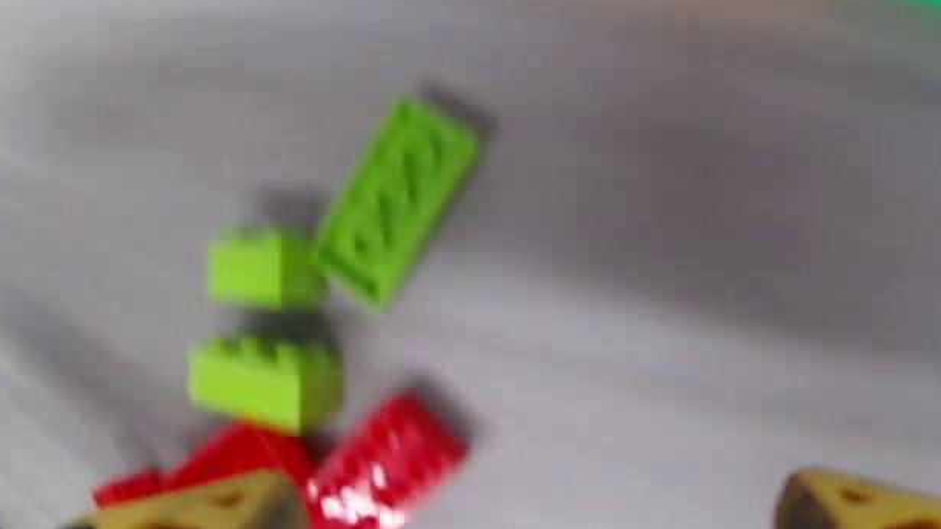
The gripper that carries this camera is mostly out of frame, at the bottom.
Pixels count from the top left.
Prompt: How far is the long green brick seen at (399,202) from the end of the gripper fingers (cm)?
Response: 13.7 centimeters

